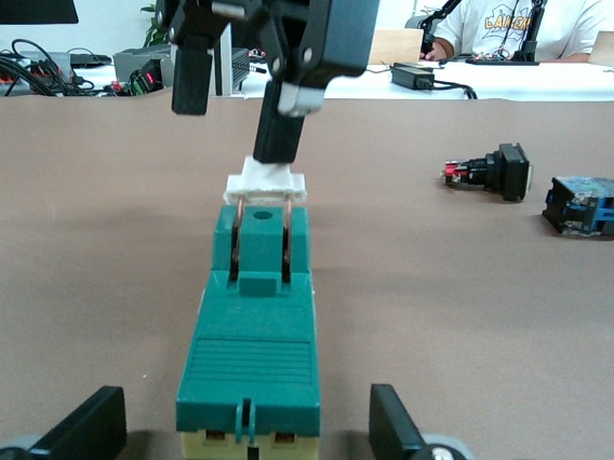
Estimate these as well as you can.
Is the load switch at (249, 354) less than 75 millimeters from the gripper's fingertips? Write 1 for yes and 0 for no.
1
